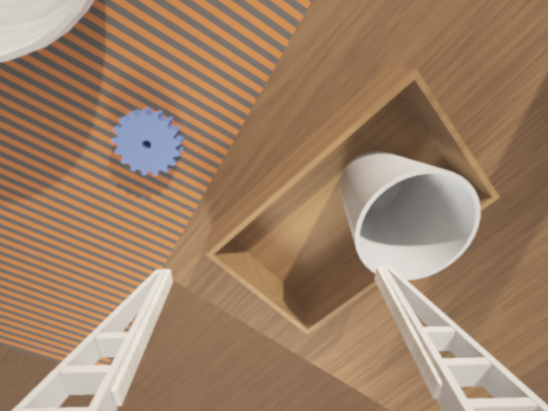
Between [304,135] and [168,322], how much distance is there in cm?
129.4

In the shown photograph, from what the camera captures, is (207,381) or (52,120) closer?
(52,120)

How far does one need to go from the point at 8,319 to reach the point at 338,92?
1.261 ft

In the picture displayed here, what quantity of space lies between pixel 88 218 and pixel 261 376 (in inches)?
58.33

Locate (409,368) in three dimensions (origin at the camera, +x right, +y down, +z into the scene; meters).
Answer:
(0.169, 0.203, 0.396)

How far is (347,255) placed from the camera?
31.3 centimetres

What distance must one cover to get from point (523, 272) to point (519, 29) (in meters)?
0.245

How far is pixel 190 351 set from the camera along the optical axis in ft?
4.637

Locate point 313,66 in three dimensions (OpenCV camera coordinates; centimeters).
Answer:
(3.0, -10.6, 24.0)

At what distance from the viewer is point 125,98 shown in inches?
9.40

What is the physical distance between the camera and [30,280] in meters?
0.301

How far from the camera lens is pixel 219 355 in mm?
1438

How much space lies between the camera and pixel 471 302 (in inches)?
14.04

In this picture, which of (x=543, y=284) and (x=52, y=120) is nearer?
(x=52, y=120)

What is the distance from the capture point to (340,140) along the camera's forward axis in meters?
0.218

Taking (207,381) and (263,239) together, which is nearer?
(263,239)

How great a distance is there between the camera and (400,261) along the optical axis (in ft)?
0.765
